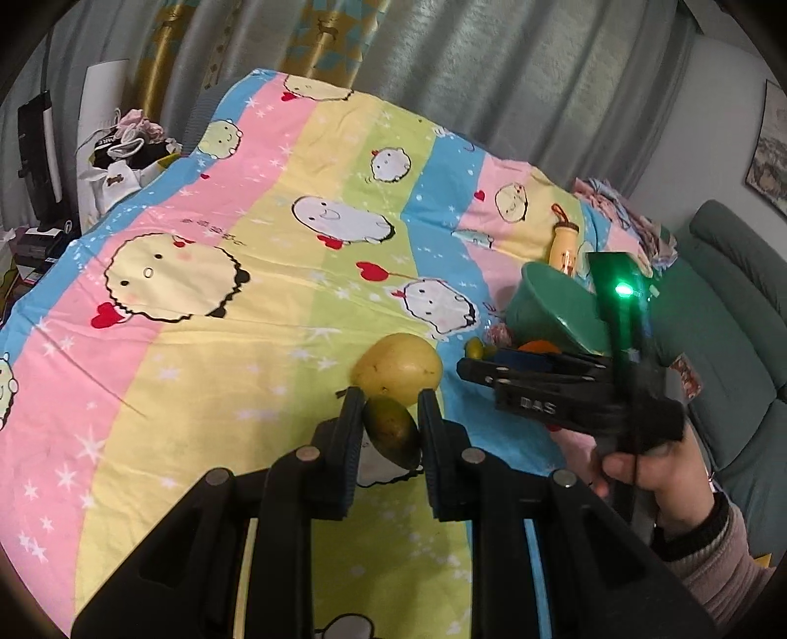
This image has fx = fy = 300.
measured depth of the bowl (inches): 11.2
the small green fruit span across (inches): 0.7
